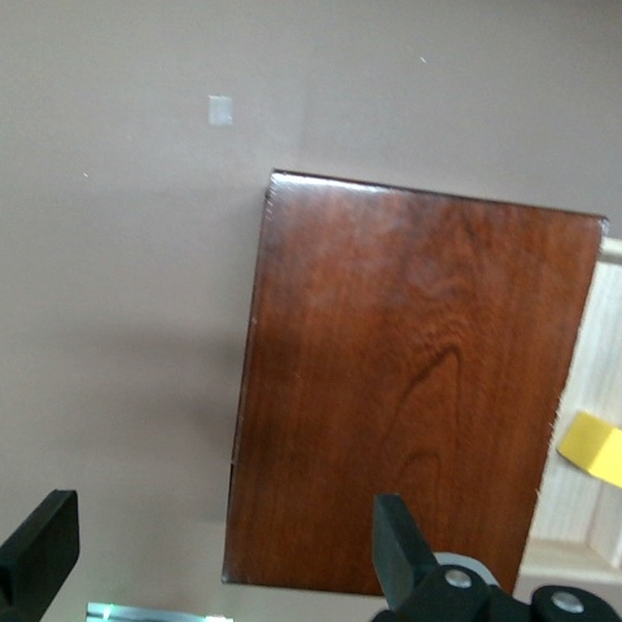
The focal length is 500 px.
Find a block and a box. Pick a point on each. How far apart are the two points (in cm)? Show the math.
Block: pixel (607, 449), depth ≈ 46.1 cm
Box: pixel (408, 389), depth ≈ 39.7 cm
Gap in the image plane ≈ 21.4 cm
Depth gap = 46.1 - 39.7 = 6.4 cm
Distance = √(gap in the image plane² + depth gap²) = √(21.4² + 6.4²) = 22.3 cm
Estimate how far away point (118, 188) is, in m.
0.566
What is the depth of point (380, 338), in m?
0.389
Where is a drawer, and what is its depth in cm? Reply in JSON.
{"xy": [618, 337], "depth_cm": 49.2}
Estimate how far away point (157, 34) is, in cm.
53.6
